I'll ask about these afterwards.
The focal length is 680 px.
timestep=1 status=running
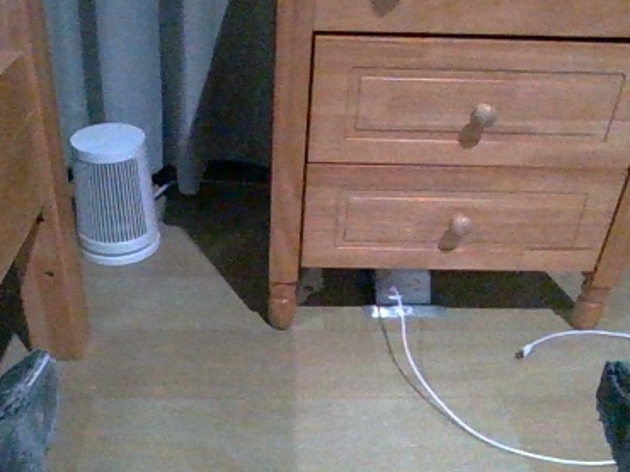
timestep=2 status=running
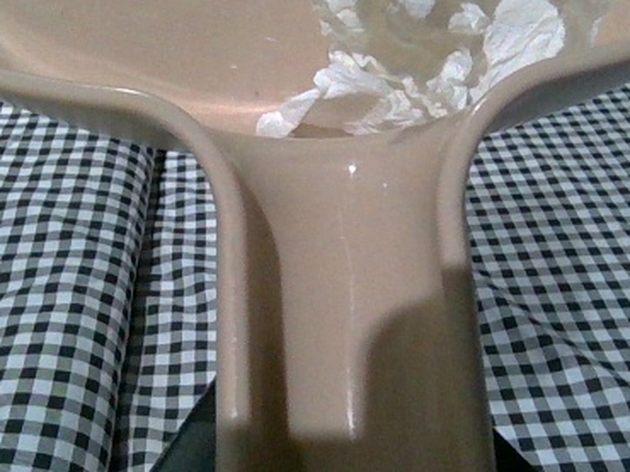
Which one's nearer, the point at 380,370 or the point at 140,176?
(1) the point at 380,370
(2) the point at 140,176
1
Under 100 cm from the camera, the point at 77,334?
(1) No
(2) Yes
2
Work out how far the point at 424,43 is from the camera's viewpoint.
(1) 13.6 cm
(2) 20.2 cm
1
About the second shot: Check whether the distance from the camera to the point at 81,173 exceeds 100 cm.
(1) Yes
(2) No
2
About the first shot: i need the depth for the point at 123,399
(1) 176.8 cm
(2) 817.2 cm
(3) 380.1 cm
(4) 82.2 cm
4
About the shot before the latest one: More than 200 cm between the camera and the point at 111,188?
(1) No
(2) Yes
1
